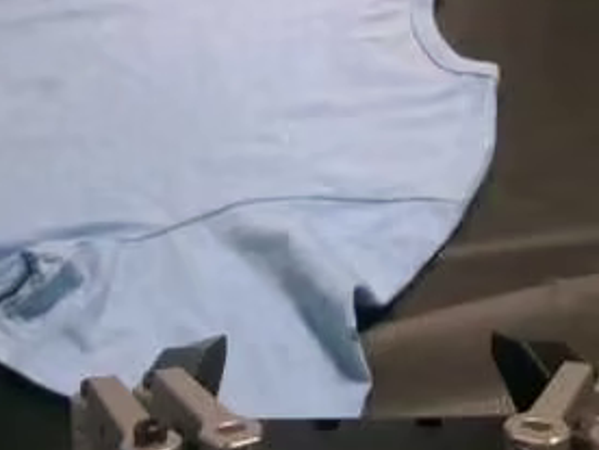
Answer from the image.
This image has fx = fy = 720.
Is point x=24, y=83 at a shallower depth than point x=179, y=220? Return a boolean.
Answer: False
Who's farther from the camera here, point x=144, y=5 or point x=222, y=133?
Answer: Point x=144, y=5.
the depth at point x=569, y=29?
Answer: 0.479 m.
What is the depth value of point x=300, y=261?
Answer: 0.310 m.
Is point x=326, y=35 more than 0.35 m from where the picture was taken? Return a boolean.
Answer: True
